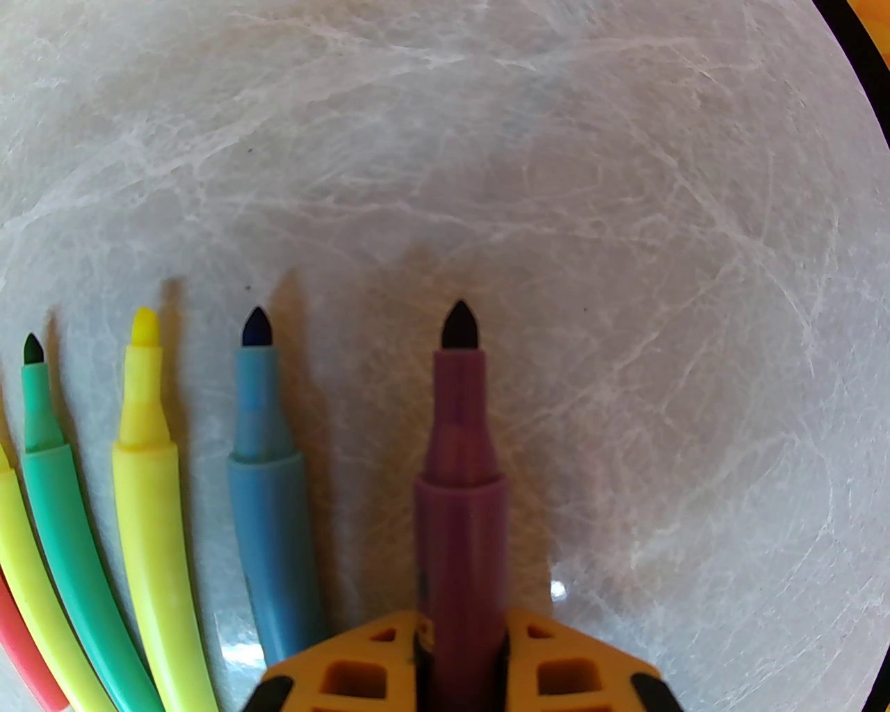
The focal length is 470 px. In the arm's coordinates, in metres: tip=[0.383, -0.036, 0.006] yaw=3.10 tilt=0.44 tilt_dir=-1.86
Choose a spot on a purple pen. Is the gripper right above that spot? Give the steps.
Purple pen: pixel (462, 485)
Spot straight below the gripper: (459, 614)
Offset right in the picture ≈ -0.002 m
Offset up in the picture ≈ 0.035 m
Picture right, in the arm's axes = (cos(yaw), sin(yaw)) = (cos(3.10), sin(3.10)) = (-0.999, 0.042)
Picture up, in the arm's axes = (-sin(yaw), cos(yaw)) = (-0.042, -0.999)
Move = offset right × picture right + offset up × picture up = -0.002 × (-0.999, 0.042) + 0.035 × (-0.042, -0.999) = (0.001, -0.035) m
Goal = tip + move = (0.383, -0.036) + (0.001, -0.035) = (0.384, -0.071) m
Distance to move = √(0.001² + (-0.035)²) = 0.035 m
Lined up (within 0.02 m)? 0.035 ≥ 0.02, so no
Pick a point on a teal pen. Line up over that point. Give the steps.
Teal pen: pixel (267, 473)
Spot straight below the gripper: (459, 614)
Offset right in the picture ≈ -0.034 m
Offset up in the picture ≈ 0.034 m
Picture right, in the arm's axes = (cos(yaw), sin(yaw)) = (cos(3.10), sin(3.10)) = (-0.999, 0.042)
Picture up, in the arm's axes = (-sin(yaw), cos(yaw)) = (-0.042, -0.999)
Move = offset right × picture right + offset up × picture up = -0.034 × (-0.999, 0.042) + 0.034 × (-0.042, -0.999) = (0.033, -0.035) m
Goal = tip + move = (0.383, -0.036) + (0.033, -0.035) = (0.416, -0.071) m
Distance to move = √(0.033² + (-0.035)²) = 0.048 m
Already lined up (within 0.02 m)? 0.048 ≥ 0.02, so no
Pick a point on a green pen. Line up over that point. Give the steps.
Green pen: pixel (134, 695)
Spot straight below the gripper: (459, 614)
Offset right in the picture ≈ -0.088 m
Offset up in the picture ≈ -0.034 m
Picture right, in the arm's axes = (cos(yaw), sin(yaw)) = (cos(3.10), sin(3.10)) = (-0.999, 0.042)
Picture up, in the arm's axes = (-sin(yaw), cos(yaw)) = (-0.042, -0.999)
Move = offset right × picture right + offset up × picture up = -0.088 × (-0.999, 0.042) + (-0.034) × (-0.042, -0.999) = (0.089, 0.030) m
Goal = tip + move = (0.383, -0.036) + (0.089, 0.030) = (0.472, -0.006) m
Distance to move = √(0.089² + 0.030²) = 0.094 m
Already lined up (within 0.02 m)? 0.094 ≥ 0.02, so no
